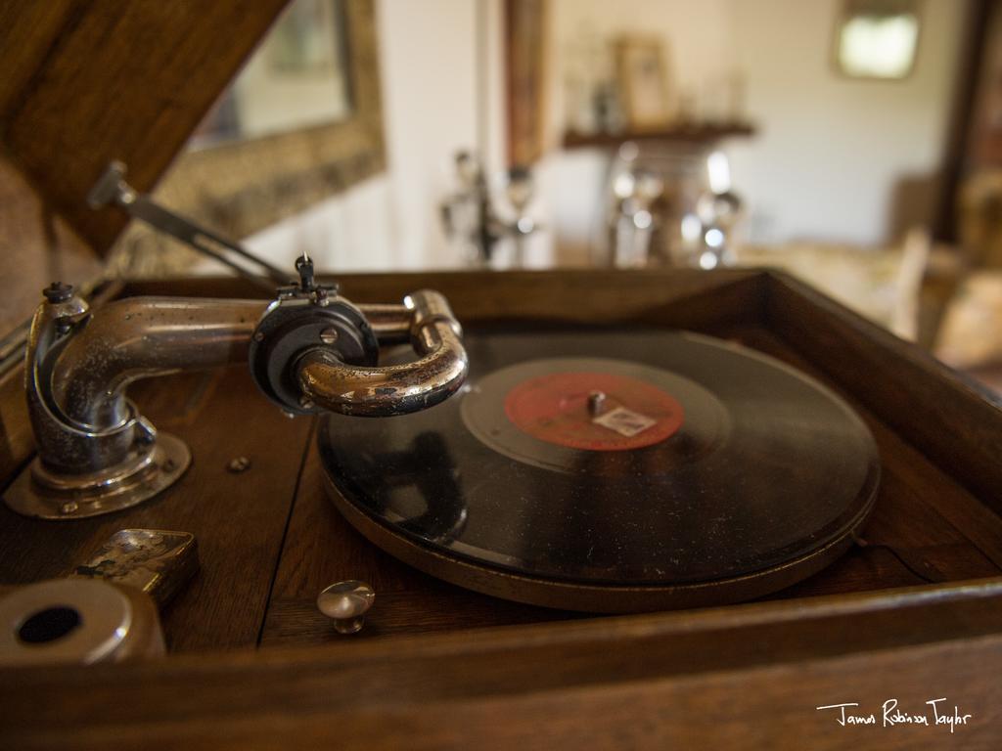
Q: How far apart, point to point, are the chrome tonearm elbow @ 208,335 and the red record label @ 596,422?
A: Roughly 18.6cm.
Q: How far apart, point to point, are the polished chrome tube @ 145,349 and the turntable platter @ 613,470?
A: Roughly 20.4cm.
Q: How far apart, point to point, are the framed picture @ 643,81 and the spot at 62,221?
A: Roughly 219.2cm.
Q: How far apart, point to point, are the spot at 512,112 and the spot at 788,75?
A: Roughly 120.5cm.
